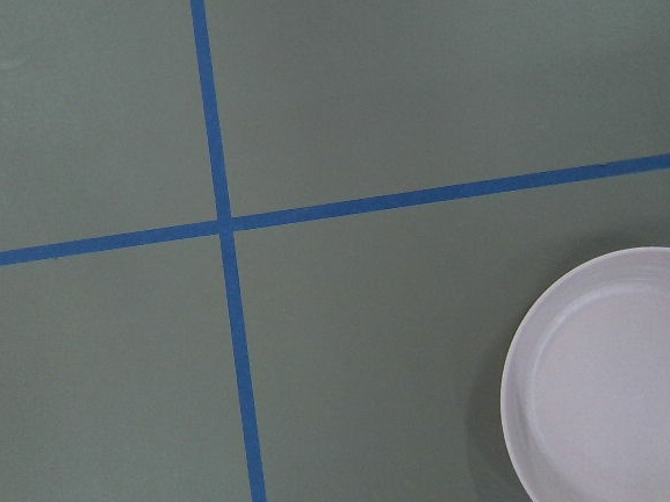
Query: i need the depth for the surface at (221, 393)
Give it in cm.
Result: 38.1 centimeters.
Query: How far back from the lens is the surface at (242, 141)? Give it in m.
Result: 0.391 meters.
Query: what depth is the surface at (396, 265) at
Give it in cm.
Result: 38.1 centimeters.
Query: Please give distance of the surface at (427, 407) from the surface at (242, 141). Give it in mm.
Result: 230 millimeters.
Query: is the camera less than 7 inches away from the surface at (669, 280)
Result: No.
